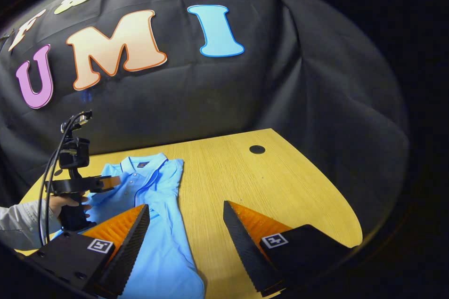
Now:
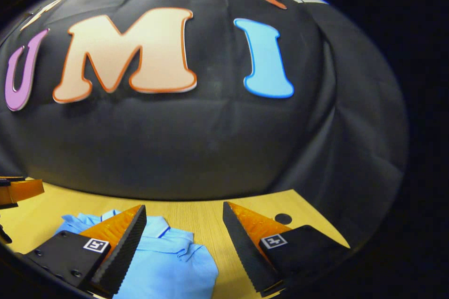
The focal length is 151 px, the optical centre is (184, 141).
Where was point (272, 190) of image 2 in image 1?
[251, 128]
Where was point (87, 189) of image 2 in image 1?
[108, 148]
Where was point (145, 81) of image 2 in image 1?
[133, 64]
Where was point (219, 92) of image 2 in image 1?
[183, 61]
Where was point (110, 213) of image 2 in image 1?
[125, 160]
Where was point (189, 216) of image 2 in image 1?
[182, 150]
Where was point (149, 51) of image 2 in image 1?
[130, 45]
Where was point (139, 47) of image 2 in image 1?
[124, 44]
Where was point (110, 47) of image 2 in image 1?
[104, 48]
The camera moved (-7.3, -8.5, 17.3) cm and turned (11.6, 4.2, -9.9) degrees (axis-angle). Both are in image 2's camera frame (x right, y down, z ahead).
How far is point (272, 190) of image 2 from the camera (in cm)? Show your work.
Same point in image 1: (251, 128)
Lens distortion: too large to triangulate
Depth ≈ 46.0 cm
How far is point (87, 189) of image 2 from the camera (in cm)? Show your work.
Same point in image 1: (108, 148)
Lens distortion: too large to triangulate
Depth ≈ 39.2 cm
